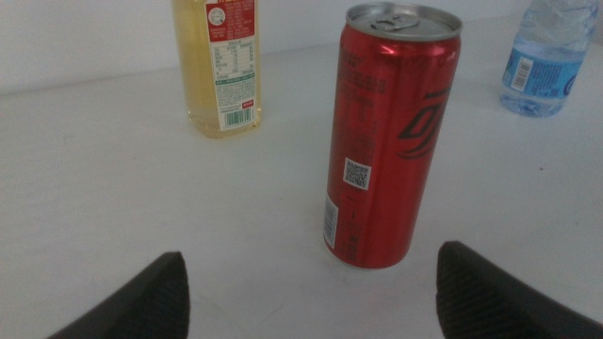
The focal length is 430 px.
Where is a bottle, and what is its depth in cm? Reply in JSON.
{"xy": [553, 38], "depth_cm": 39.7}
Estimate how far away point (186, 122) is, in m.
0.416
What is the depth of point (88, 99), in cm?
44.7
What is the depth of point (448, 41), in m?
0.180
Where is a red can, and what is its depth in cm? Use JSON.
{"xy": [400, 40], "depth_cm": 17.7}
